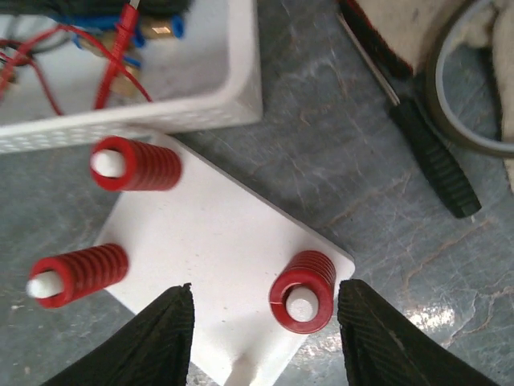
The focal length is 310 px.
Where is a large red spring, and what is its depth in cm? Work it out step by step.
Location: (90, 269)
Edges: (73, 252), (87, 295)
Apparent span = √((87 - 73)² + (295 - 252)²) = 45 px
True span ≈ 2.7 cm
Distance = focal length × true span / apparent span = 310 × 2.7 / 45 = 18.6 cm
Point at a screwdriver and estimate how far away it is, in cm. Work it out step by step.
Location: (445, 176)
Edges: (338, 15), (471, 215)
Apparent span = √((471 - 338)² + (215 - 15)²) = 240 px
True span ≈ 14.2 cm
Distance = focal length × true span / apparent span = 310 × 14.2 / 240 = 18.3 cm
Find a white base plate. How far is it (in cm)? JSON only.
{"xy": [207, 233], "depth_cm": 20.8}
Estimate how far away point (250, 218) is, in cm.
20.0
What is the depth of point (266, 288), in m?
0.198
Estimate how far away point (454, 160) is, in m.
0.169
